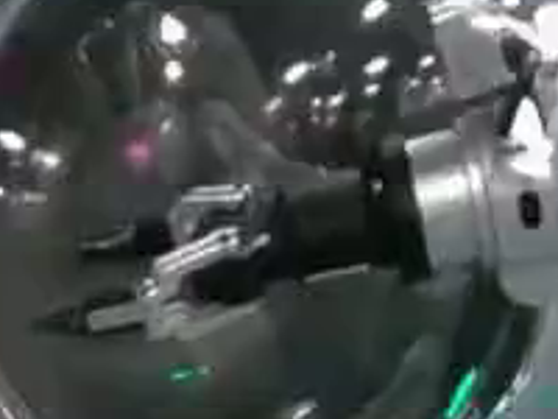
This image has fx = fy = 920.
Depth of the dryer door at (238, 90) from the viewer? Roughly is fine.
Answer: 66 cm
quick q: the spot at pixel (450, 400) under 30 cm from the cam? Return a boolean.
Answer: false
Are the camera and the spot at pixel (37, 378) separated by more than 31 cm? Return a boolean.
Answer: true
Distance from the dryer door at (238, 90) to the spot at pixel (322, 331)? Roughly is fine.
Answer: 18 cm
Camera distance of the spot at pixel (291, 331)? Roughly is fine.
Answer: 68 cm
